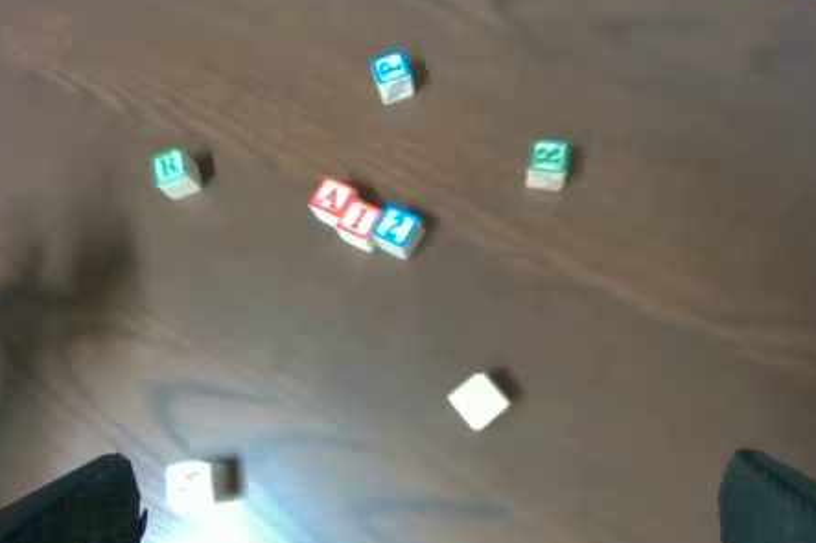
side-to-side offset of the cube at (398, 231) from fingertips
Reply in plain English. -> Estimate: 2.0 cm left.
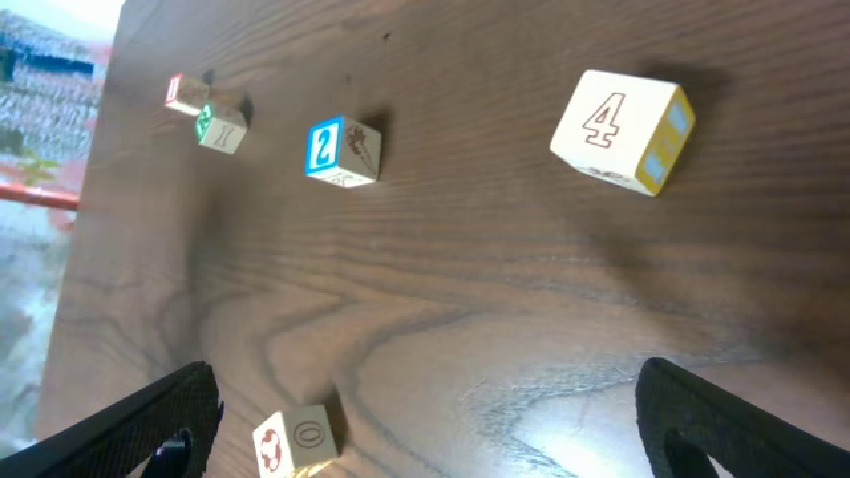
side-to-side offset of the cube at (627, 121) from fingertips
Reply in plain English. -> Estimate: 6.4 cm right.
